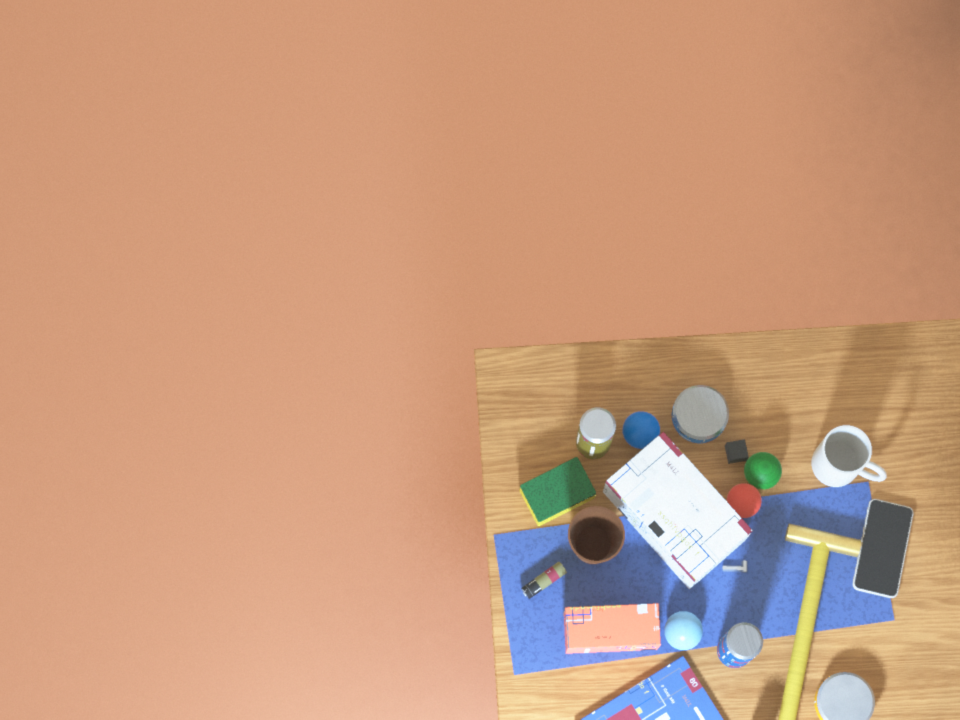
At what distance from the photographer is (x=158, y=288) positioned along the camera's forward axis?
423.1 cm

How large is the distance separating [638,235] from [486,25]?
0.532 metres

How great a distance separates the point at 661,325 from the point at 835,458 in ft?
3.184

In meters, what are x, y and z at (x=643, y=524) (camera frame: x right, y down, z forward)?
(0.240, 0.242, 3.184)

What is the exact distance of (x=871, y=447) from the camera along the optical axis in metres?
3.184

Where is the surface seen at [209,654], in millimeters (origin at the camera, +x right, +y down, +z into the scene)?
(-507, 552, 4063)

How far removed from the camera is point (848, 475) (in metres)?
3.190

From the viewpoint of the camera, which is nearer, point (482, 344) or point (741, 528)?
point (741, 528)

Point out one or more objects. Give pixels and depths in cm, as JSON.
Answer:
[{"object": "sponge", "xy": [557, 491], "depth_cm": 324.0}, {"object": "box", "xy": [676, 510], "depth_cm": 317.6}]

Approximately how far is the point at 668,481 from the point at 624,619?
0.212m

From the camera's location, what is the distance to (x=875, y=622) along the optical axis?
323.2 centimetres

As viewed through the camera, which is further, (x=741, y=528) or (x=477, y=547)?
(x=477, y=547)

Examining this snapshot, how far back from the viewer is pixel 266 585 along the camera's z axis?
4.093 m

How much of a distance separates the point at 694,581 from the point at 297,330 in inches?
51.16

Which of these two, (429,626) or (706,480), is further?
(429,626)

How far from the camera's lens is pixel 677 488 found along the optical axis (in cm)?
318.4

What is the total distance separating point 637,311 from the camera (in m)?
4.221

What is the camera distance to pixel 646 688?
3.199 m
